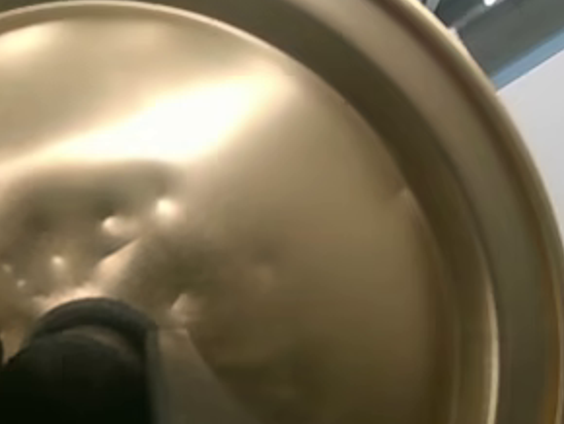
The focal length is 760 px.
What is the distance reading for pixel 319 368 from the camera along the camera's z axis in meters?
0.150

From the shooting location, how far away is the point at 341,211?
149mm

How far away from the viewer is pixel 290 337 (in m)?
0.149

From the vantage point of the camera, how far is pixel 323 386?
0.150 m

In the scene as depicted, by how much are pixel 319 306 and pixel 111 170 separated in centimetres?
4.8

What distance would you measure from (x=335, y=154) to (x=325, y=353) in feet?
0.126

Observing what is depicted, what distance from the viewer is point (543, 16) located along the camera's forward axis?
5206 millimetres

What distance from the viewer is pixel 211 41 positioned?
0.145 m

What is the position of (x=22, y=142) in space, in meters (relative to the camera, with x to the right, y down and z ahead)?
(-0.049, -0.013, 0.139)

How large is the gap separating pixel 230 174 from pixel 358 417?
0.175 ft

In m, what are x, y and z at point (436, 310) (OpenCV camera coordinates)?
(0.029, 0.019, 0.153)

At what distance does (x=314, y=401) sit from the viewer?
15.0 cm

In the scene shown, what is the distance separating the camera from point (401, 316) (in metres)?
0.152

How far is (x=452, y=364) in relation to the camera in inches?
6.05

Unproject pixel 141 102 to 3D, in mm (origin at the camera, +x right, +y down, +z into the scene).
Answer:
(-27, -21, 143)

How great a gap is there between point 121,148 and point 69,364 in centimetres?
4.5

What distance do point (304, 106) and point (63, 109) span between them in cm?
4.6

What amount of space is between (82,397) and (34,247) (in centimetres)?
3.7
